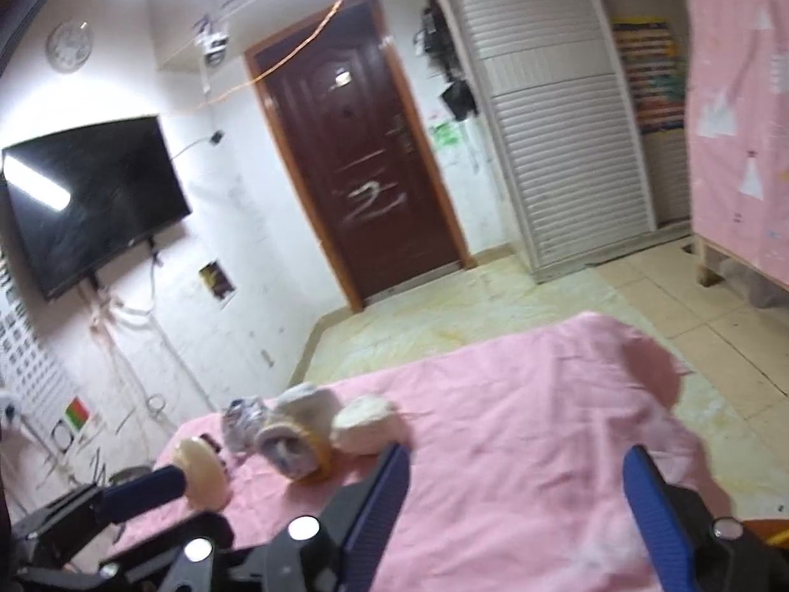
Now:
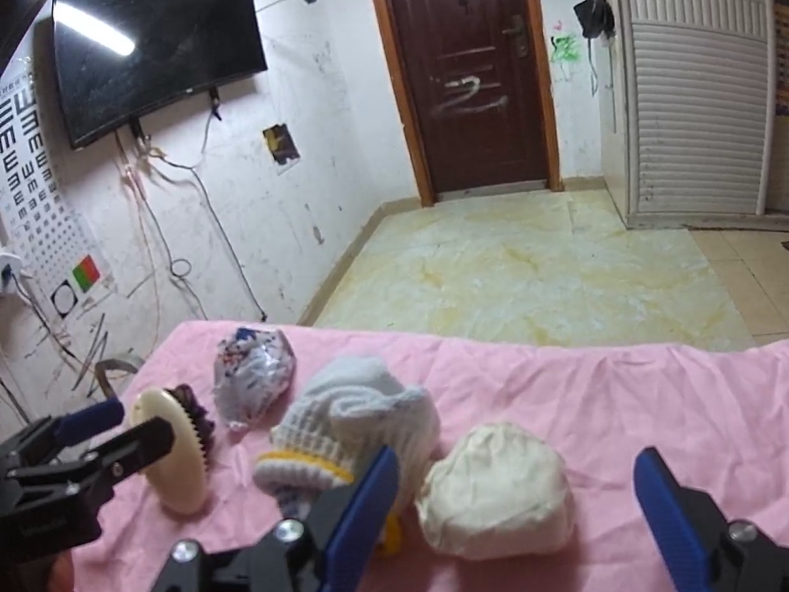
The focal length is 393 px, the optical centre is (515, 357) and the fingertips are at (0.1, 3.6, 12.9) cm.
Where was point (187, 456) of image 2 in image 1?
[215, 471]
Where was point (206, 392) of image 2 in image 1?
[219, 438]
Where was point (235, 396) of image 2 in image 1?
[238, 437]
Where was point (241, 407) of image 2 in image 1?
[242, 442]
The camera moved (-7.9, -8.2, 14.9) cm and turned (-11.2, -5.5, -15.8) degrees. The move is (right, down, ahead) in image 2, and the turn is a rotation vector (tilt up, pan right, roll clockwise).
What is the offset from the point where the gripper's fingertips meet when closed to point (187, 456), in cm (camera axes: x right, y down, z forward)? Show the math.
Match in image 1: (215, 471)
Lens distortion: too large to triangulate
Depth ≈ 15.0 cm
Right of the camera ≈ -17.6 cm
Down from the camera ≈ 5.3 cm
From the fingertips = (right, down, depth) - fingertips = (-17.6, 5.3, 15.0) - (0.1, 3.6, 12.9) = (-17.7, 1.7, 2.1) cm
Between the fingers? no
